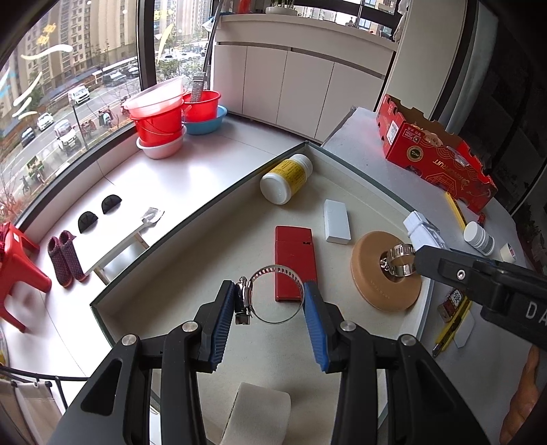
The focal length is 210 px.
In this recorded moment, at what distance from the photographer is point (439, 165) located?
28.8cm

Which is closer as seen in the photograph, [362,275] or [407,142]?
[362,275]

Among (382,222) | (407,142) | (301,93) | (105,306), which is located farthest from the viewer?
(301,93)

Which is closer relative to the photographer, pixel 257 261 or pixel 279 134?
pixel 257 261

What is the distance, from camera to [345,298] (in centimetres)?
16.8

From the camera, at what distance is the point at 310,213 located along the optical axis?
219 millimetres

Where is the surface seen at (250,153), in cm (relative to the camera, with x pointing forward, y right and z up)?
(119.8, -10.5, 48.1)

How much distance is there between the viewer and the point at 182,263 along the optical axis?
0.549 feet

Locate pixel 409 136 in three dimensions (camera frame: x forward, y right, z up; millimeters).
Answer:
(280, 250, 172)

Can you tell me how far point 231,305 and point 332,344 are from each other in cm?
5.7

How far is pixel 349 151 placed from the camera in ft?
1.075

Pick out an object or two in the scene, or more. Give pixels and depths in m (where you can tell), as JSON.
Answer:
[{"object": "small hose clamp", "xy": [400, 260], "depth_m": 0.161}, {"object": "red flat case", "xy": [294, 264]}]

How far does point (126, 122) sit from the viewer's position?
100.6cm

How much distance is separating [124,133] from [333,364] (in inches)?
57.39

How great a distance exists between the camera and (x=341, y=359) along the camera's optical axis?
0.211ft

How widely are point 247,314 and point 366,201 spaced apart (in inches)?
8.13

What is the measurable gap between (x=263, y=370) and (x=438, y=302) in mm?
211

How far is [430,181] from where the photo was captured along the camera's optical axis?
1.057ft
